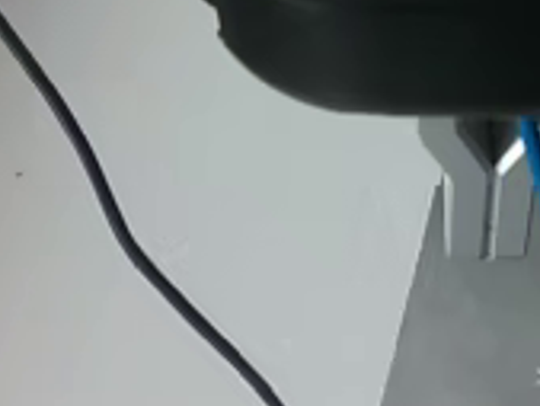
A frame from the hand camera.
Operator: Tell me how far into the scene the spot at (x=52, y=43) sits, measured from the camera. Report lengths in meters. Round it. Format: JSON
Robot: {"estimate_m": 1.4}
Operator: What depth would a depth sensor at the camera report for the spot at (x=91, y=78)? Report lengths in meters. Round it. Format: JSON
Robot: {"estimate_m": 1.3}
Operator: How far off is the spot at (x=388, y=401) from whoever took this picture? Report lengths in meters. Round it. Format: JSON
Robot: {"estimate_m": 0.3}
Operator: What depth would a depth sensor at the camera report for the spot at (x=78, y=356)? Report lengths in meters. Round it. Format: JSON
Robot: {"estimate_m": 1.2}
